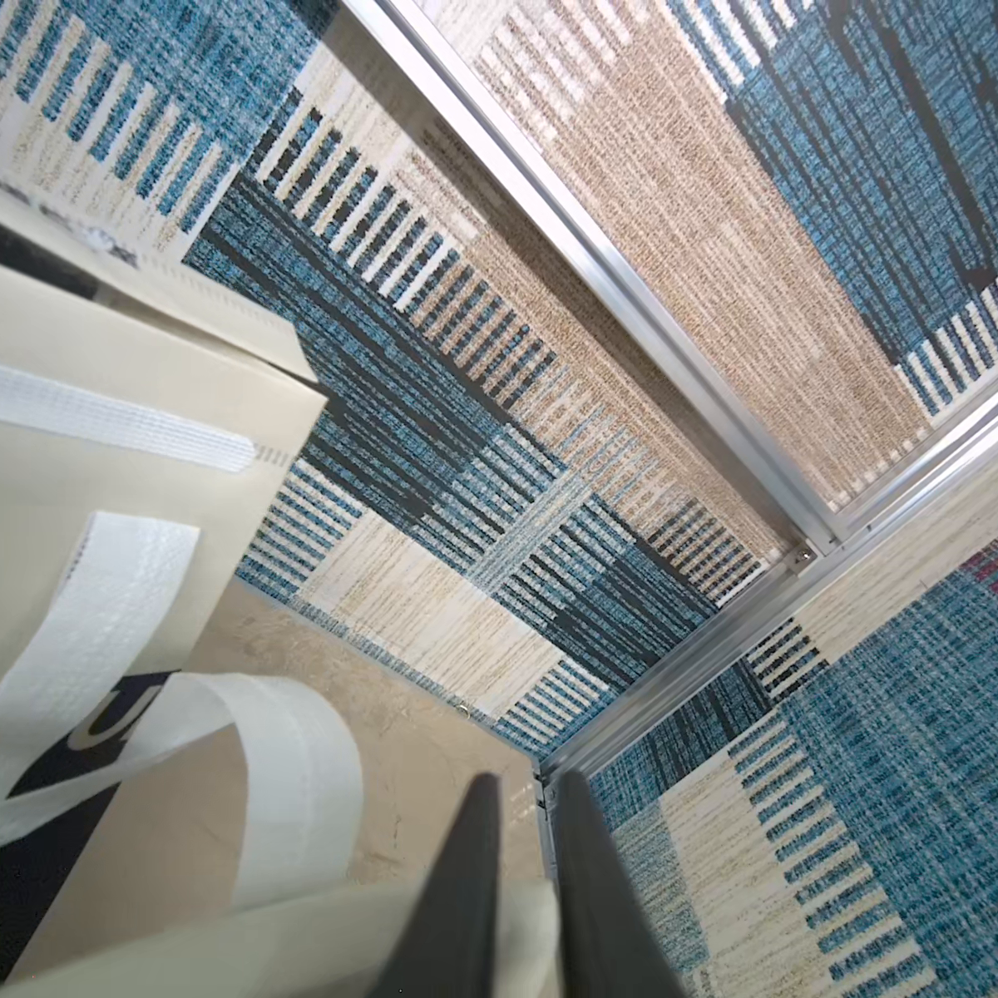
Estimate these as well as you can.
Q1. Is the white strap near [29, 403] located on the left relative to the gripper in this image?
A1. yes

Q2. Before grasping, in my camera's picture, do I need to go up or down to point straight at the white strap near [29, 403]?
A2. up

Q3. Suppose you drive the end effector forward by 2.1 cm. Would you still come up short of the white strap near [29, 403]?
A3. yes

